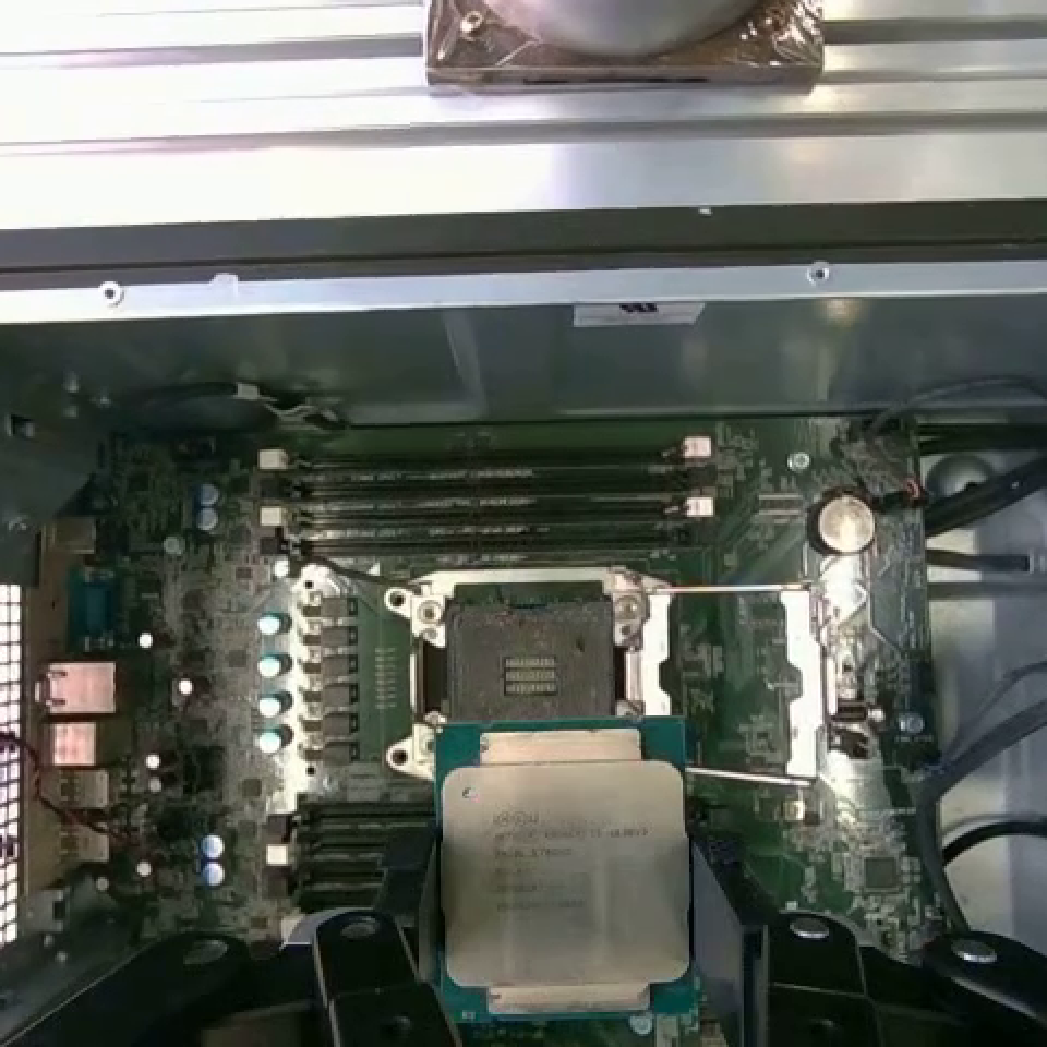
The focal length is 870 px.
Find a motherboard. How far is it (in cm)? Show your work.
Location: (308, 600)
Endpoints: (59, 687), (928, 687)
Size in pixels = 928 − 59 = 869 px
Real size ≈ 29.5 cm
Depth = focal length × real size ÷ size in pixels = 870 × 29.5 ÷ 869 = 29.5 cm
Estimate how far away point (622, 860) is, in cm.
15.1
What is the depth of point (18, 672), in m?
0.274
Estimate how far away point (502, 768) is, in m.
0.154
